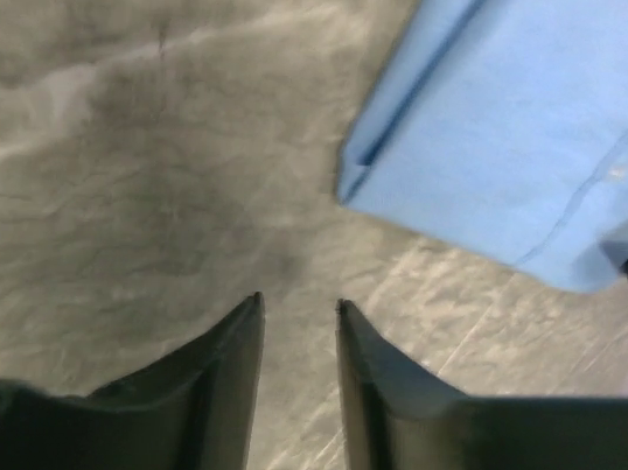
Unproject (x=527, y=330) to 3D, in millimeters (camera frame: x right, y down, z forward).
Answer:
(160, 72, 337)

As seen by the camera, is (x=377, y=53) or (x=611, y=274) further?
(x=611, y=274)

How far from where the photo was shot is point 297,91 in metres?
0.146

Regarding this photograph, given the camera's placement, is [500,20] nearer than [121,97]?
No

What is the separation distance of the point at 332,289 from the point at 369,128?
7.0cm

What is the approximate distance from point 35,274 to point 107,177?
34 mm

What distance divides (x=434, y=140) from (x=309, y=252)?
0.207 feet

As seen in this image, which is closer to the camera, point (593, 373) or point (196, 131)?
point (196, 131)

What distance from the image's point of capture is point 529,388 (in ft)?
1.319

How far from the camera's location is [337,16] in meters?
0.143

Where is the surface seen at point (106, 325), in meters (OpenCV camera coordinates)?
(-0.066, 0.029, 0.144)

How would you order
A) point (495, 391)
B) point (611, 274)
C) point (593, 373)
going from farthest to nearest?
point (593, 373)
point (495, 391)
point (611, 274)

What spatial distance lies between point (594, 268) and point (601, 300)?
0.153 metres

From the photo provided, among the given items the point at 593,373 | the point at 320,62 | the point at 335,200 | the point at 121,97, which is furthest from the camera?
the point at 593,373

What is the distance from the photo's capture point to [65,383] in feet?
0.475

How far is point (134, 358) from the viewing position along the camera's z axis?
6.11 inches

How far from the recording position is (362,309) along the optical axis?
21.4 cm

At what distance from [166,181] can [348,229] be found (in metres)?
0.078

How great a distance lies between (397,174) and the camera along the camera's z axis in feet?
0.561

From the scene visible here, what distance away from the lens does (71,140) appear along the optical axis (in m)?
0.117

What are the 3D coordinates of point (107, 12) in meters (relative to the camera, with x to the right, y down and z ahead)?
(-0.049, -0.053, 0.109)

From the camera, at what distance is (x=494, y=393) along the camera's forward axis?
0.357 m

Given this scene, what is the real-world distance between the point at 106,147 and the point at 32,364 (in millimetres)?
71
